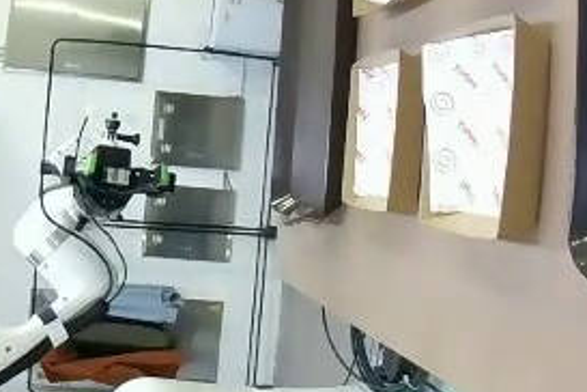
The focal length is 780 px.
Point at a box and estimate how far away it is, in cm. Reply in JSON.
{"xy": [484, 76], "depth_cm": 51.0}
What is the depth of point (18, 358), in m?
1.111
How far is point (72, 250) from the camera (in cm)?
112.0
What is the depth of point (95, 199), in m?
1.075
